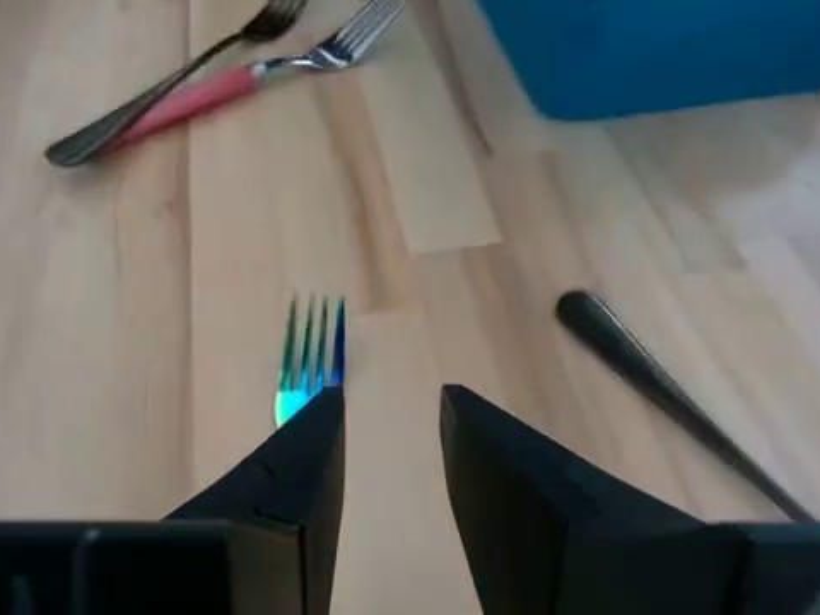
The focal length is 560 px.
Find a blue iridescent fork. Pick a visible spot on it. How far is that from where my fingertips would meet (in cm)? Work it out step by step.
Where the fingertips would meet: at (399, 405), depth ≈ 10.9 cm
Blue iridescent fork: at (306, 374), depth ≈ 20.7 cm
Ahead = object depth − fingertip depth = 20.7 − 10.9 = 9.8 cm
Right of the fingertips ≈ -2.5 cm
Down from the fingertips ≈ 0.5 cm
Straight-line distance = √(ahead² + right² + down²) = √(9.8² + (-2.5)² + 0.5²) = 10.1 cm
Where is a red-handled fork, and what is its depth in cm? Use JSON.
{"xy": [337, 53], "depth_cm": 30.7}
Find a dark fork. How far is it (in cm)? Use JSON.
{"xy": [82, 146], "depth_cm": 26.3}
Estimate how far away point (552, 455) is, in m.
0.075
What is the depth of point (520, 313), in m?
0.219
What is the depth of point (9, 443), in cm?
19.7
